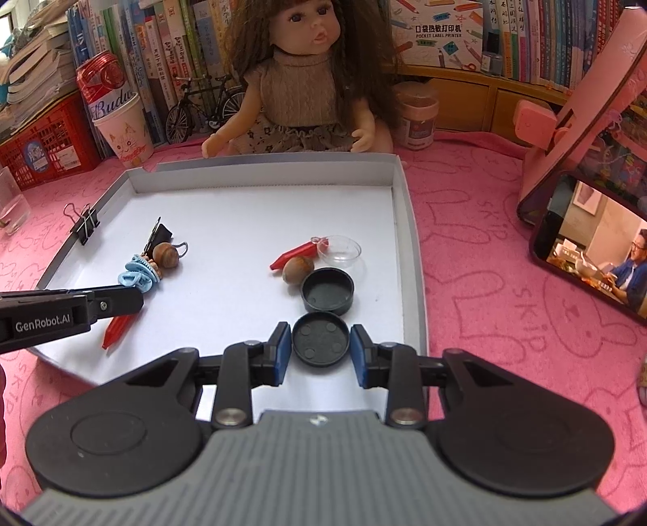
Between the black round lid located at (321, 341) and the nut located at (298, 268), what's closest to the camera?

The black round lid.

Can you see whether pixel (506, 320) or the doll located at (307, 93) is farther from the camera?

The doll located at (307, 93).

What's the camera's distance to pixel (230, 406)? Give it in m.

~0.060 metres.

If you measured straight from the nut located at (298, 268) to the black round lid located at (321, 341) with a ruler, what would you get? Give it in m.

~0.052 metres.

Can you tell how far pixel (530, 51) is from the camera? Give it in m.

~0.253 metres.

